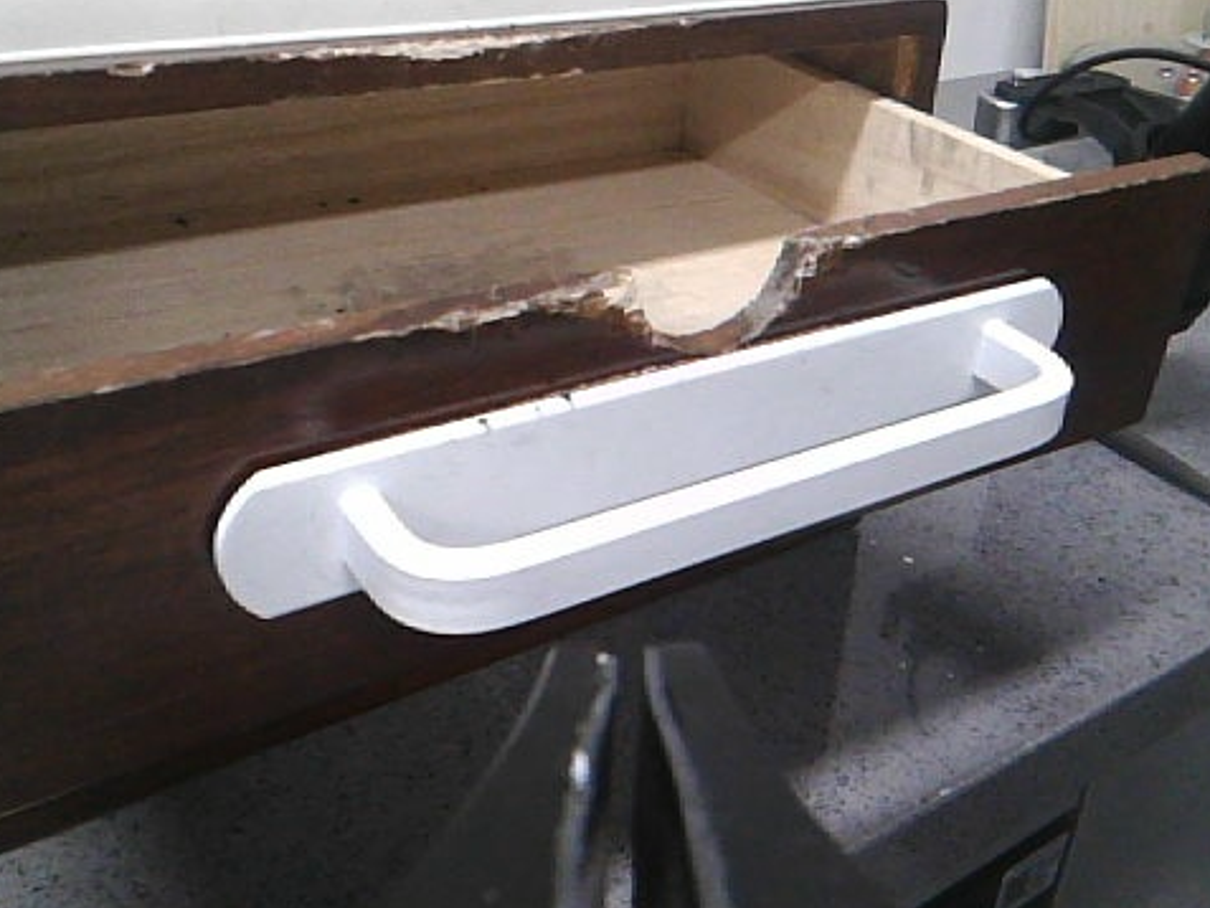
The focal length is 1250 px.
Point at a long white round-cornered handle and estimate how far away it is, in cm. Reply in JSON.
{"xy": [493, 521], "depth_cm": 23.5}
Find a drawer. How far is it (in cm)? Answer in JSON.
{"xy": [100, 323], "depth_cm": 34.9}
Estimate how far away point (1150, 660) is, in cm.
44.7
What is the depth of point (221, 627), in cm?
22.0
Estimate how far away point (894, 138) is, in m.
0.415
